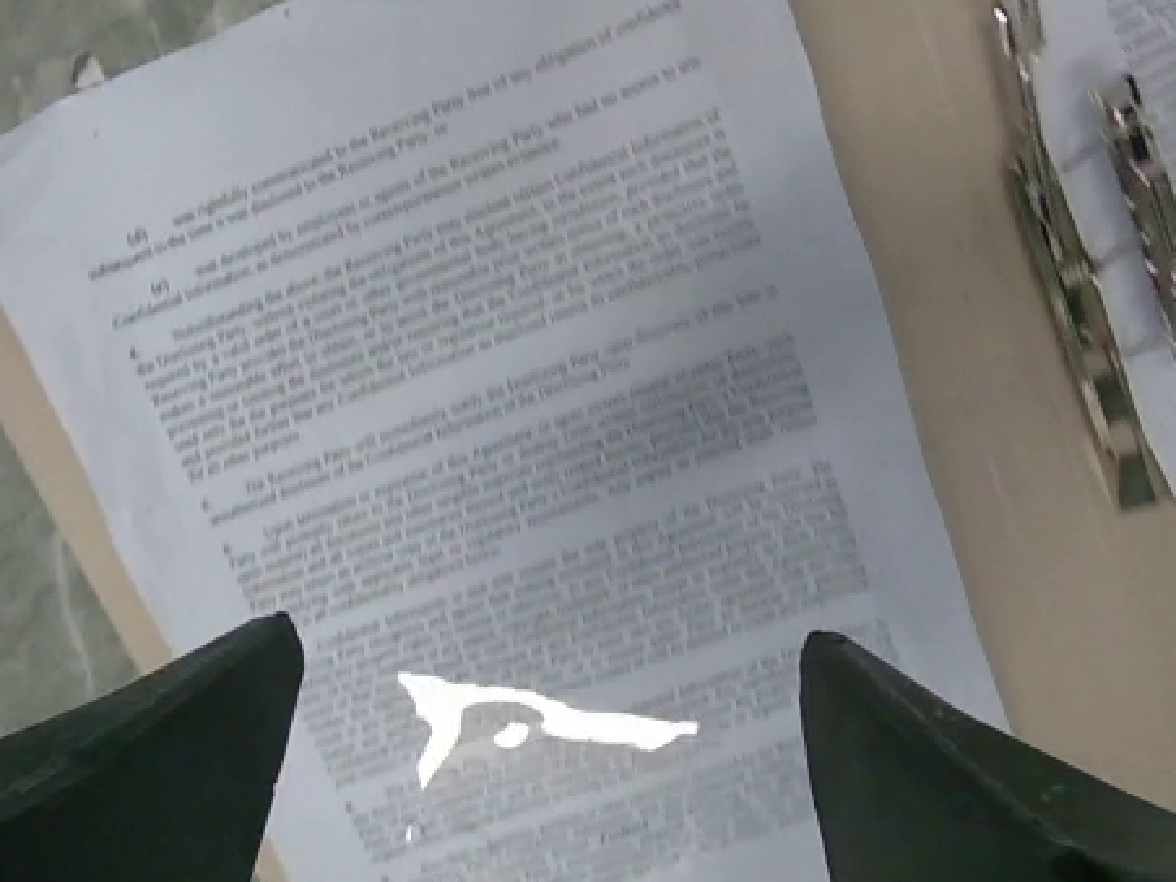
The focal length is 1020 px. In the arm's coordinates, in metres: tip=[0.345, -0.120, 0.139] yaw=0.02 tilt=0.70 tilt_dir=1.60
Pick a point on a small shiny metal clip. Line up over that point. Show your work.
Small shiny metal clip: at (1065, 269)
Going straight down, the gripper lands at: (569, 511)
Error right in the picture ≈ 0.124 m
Error up in the picture ≈ 0.065 m
Picture right, in the arm's axes = (cos(yaw), sin(yaw)) = (cos(0.02), sin(0.02)) = (1.000, 0.020)
Picture up, in the arm's axes = (-sin(yaw), cos(yaw)) = (-0.020, 1.000)
Move = error right * picture right + error up * picture up = 0.124 * (1.000, 0.020) + 0.065 * (-0.020, 1.000) = (0.123, 0.067) m
New position = tip + move = (0.345, -0.120) + (0.123, 0.067) = (0.468, -0.053) m
Distance to move = sqrt(0.123^2 + 0.067^2) = 0.140 m
Lined up to begin with (within 0.02 m)? 0.140 >= 0.02, so no
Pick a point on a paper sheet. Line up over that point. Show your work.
Paper sheet: at (464, 347)
Going straight down, the gripper lands at: (569, 511)
Error right in the picture ≈ -0.027 m
Error up in the picture ≈ 0.043 m
Picture right, in the arm's axes = (cos(yaw), sin(yaw)) = (cos(0.02), sin(0.02)) = (1.000, 0.020)
Picture up, in the arm's axes = (-sin(yaw), cos(yaw)) = (-0.020, 1.000)
Move = error right * picture right + error up * picture up = -0.027 * (1.000, 0.020) + 0.043 * (-0.020, 1.000) = (-0.028, 0.042) m
New position = tip + move = (0.345, -0.120) + (-0.028, 0.042) = (0.317, -0.078) m
Distance to move = sqrt((-0.028)^2 + 0.042^2) = 0.050 m
Lined up to begin with (within 0.02 m)? 0.050 >= 0.02, so no
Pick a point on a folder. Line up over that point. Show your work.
Folder: at (1127, 672)
Going straight down, the gripper lands at: (569, 511)
Error right in the picture ≈ 0.154 m
Error up in the picture ≈ -0.043 m
Picture right, in the arm's axes = (cos(yaw), sin(yaw)) = (cos(0.02), sin(0.02)) = (1.000, 0.020)
Picture up, in the arm's axes = (-sin(yaw), cos(yaw)) = (-0.020, 1.000)
Move = error right * picture right + error up * picture up = 0.154 * (1.000, 0.020) + (-0.043) * (-0.020, 1.000) = (0.155, -0.040) m
New position = tip + move = (0.345, -0.120) + (0.155, -0.040) = (0.500, -0.160) m
Distance to move = sqrt(0.155^2 + (-0.040)^2) = 0.160 m
Lined up to begin with (within 0.02 m)? 0.160 >= 0.02, so no
